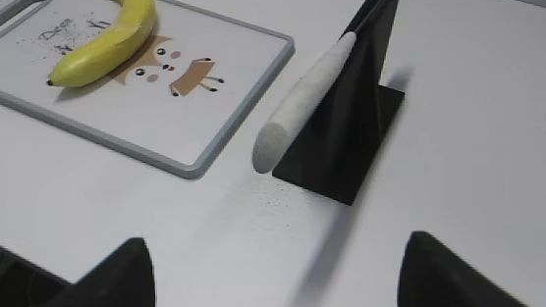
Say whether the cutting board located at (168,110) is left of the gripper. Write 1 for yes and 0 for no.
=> 1
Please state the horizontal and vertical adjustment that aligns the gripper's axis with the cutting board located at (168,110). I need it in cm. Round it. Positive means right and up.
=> [-10, -6]
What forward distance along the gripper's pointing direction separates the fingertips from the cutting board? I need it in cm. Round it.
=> 35
